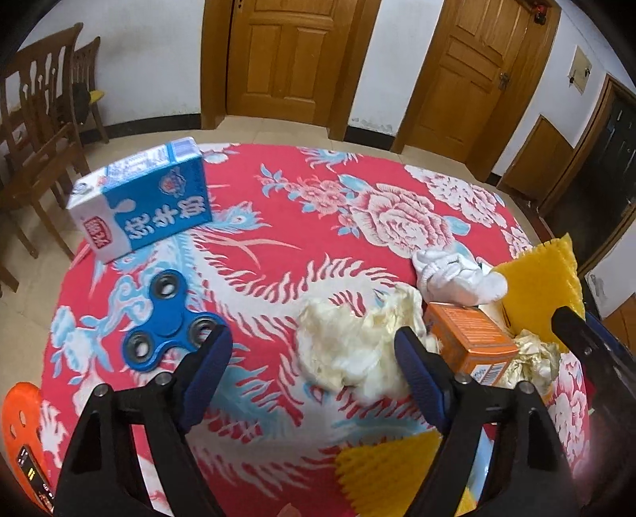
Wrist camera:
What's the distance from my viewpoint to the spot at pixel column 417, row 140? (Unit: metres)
1.69 m from the camera.
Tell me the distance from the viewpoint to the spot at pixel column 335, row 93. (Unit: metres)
About 1.37 m.
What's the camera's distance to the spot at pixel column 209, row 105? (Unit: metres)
Roughly 1.26 m.
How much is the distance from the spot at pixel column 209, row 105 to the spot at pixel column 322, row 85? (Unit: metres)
It's about 0.77 m.
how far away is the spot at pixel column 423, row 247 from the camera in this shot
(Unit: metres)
That's 0.21 m.
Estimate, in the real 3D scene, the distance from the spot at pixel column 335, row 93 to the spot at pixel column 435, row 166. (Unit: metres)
Just about 0.92 m.
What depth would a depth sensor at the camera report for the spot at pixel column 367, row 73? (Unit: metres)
Approximately 1.12 m.
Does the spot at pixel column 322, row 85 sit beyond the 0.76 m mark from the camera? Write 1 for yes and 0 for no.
1
